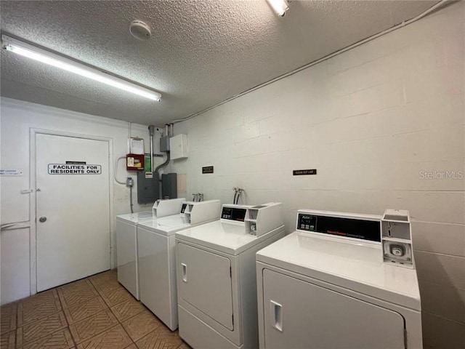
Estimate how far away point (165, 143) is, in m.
3.723
